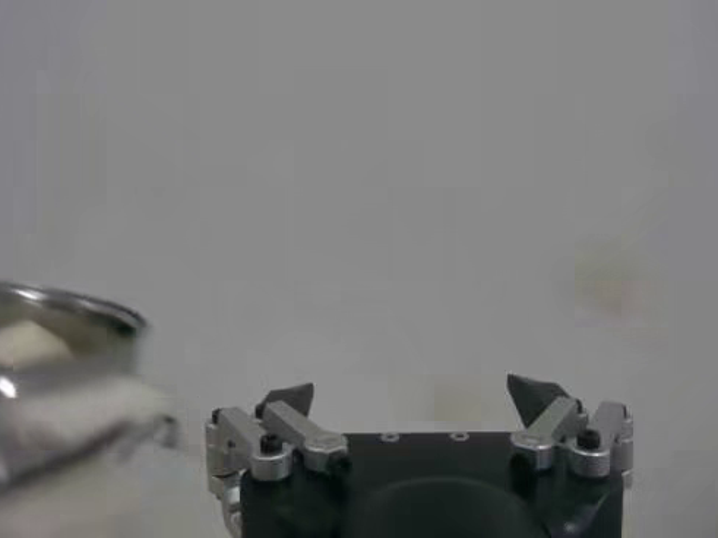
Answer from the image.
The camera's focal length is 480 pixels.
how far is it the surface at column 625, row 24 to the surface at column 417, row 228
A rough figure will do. 34 centimeters
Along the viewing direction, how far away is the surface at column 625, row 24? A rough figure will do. 54 centimeters
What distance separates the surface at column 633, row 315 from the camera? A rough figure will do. 53 centimeters
